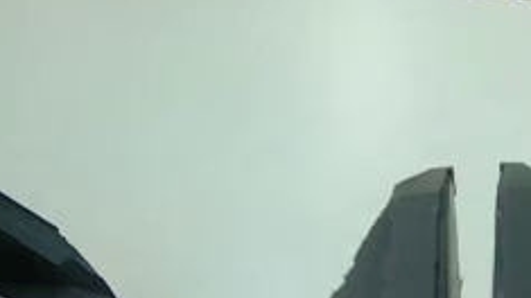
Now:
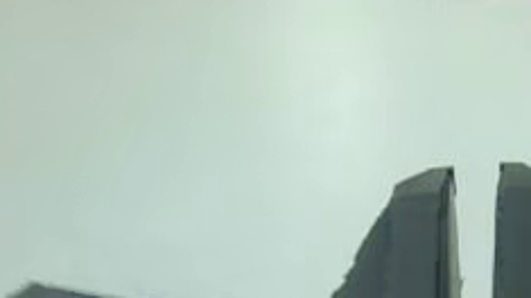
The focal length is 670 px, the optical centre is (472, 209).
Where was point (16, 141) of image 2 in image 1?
out of view
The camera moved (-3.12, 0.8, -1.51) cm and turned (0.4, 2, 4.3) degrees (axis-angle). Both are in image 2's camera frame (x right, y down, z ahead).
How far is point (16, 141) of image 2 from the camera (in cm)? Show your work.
Same point in image 1: out of view, so can't triangulate
Depth by eye ≈ 42.1 cm
